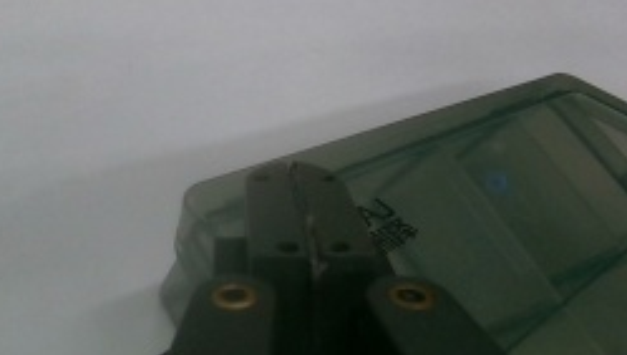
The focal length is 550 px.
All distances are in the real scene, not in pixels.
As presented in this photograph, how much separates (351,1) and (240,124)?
0.124m

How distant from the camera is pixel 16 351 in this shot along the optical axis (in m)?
0.130

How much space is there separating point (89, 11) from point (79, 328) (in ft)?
0.417

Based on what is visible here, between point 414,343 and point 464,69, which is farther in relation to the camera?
point 464,69

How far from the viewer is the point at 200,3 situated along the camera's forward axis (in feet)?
0.785

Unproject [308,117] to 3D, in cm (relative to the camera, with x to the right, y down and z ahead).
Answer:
(-0.3, -2.6, 23.3)

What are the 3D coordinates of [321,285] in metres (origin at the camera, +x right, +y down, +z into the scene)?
(0.001, 0.016, 0.080)

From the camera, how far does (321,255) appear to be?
0.082m

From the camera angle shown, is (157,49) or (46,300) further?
(157,49)

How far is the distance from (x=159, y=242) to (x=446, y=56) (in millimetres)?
207

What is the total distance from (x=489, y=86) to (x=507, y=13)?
0.089 m

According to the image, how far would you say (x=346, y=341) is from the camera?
8.1cm

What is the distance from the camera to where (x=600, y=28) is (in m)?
0.436

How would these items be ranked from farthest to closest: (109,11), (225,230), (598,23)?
(598,23), (109,11), (225,230)

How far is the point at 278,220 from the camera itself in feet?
0.303

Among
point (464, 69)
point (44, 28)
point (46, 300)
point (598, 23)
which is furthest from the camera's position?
point (598, 23)

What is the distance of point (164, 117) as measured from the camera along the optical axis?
0.641ft

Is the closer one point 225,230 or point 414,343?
point 414,343

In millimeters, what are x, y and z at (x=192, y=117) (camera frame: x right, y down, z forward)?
(-46, -23, 202)

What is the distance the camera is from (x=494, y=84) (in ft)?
1.053

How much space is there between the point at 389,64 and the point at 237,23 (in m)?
0.082

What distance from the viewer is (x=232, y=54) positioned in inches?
9.09

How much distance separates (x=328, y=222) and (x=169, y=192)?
0.101 m
